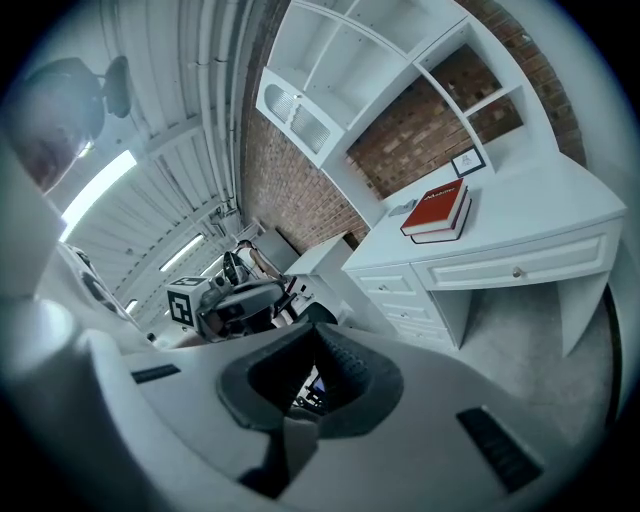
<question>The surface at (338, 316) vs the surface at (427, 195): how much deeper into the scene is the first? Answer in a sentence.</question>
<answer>The front-to-back separation from the surface at (427, 195) back to the surface at (338, 316) is 47.9 in.</answer>
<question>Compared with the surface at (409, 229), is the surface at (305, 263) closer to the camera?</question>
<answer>no</answer>
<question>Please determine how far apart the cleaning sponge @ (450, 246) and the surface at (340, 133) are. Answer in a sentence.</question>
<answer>I'd need a view that shows the cleaning sponge, and this one doesn't.</answer>
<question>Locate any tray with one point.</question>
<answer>The camera can't see the tray from here.</answer>
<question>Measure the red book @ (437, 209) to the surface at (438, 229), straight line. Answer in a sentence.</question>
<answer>A straight line from the red book @ (437, 209) to the surface at (438, 229) would be 2.6 in long.</answer>
